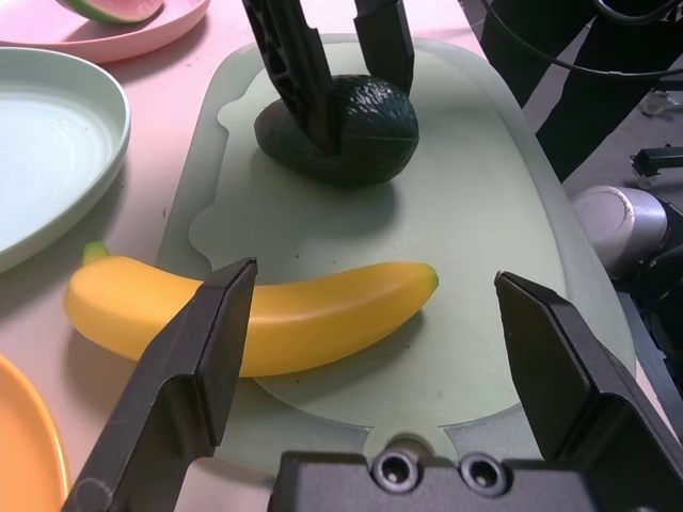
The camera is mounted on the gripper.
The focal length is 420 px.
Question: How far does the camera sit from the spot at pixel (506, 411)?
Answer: 16.0 cm or so.

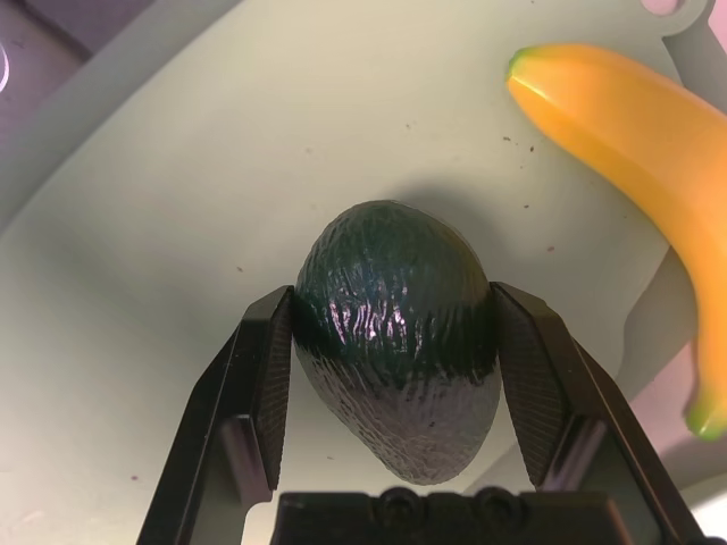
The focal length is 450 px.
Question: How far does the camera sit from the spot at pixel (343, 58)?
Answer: 15.1 cm or so.

